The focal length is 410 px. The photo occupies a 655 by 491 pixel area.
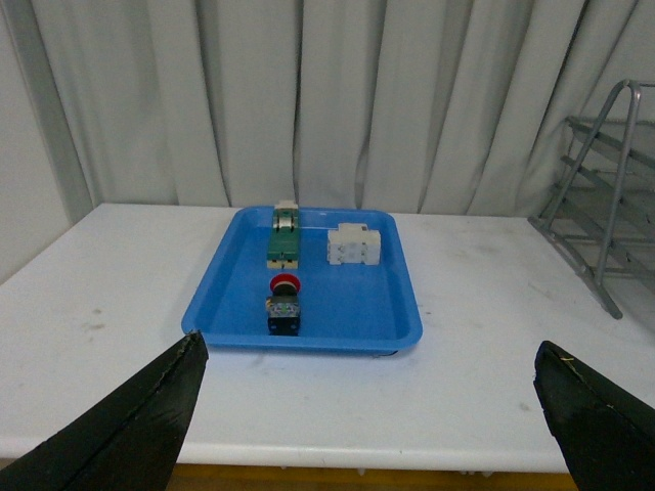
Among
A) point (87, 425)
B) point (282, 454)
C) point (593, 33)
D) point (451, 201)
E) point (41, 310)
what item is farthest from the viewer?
point (451, 201)

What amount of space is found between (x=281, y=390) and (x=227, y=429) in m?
0.065

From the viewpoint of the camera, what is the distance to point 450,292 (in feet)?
1.859

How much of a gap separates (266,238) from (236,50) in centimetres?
28.9

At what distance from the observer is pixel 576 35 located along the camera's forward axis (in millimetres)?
600

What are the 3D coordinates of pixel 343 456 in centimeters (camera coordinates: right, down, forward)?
(1.4, 18.0, 35.7)

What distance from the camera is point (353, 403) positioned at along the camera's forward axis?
0.401 m

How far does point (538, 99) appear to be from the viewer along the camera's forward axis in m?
0.635

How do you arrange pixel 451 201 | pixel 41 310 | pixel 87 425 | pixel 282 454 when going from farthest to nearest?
pixel 451 201 → pixel 41 310 → pixel 282 454 → pixel 87 425

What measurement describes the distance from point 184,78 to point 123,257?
11.54 inches

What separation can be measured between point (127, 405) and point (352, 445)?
0.329m

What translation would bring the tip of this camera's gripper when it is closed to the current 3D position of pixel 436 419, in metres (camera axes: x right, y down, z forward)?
(0.095, 0.139, 0.286)

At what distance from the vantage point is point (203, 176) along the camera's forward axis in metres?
0.729

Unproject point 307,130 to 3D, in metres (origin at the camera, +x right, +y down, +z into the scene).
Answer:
(-0.033, -0.201, 0.678)

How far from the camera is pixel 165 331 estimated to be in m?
0.481

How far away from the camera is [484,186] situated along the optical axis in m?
0.725

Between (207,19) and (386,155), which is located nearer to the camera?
(207,19)

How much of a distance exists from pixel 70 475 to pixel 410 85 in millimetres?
662

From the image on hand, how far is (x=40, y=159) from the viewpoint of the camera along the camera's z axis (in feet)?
2.042

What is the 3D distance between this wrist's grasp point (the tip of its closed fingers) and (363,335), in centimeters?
39.3

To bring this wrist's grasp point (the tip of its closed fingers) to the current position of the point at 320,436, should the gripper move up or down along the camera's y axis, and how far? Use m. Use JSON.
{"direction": "down", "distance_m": 0.146}

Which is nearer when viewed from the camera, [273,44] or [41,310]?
[41,310]

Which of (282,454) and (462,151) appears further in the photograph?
(462,151)

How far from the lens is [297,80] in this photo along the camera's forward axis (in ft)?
2.095

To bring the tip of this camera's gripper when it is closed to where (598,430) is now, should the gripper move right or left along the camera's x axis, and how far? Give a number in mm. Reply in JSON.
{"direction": "right", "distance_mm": 44}

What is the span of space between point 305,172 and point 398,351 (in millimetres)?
380

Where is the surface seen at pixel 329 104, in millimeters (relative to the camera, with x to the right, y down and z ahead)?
(3, -237, 659)
